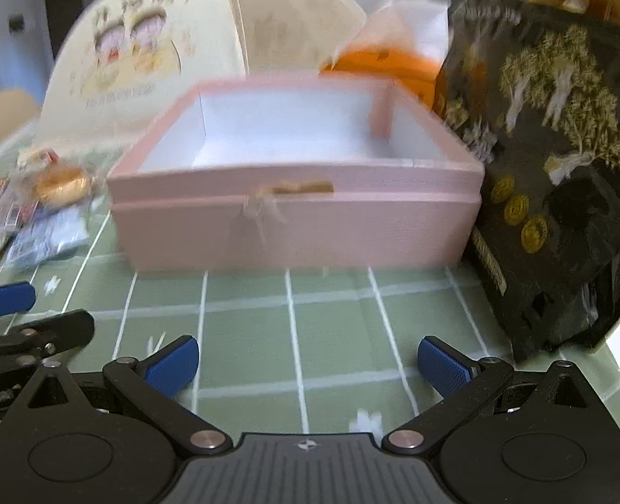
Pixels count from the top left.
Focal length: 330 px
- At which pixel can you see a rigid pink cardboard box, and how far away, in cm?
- (294, 208), 16.2 cm
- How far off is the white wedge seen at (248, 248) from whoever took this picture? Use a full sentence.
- I don't see a white wedge.
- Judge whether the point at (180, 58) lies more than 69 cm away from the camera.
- no
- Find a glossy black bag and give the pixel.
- (565, 181)
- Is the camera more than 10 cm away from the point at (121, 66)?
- yes
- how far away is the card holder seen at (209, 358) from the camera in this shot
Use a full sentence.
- The camera can't see the card holder from here.
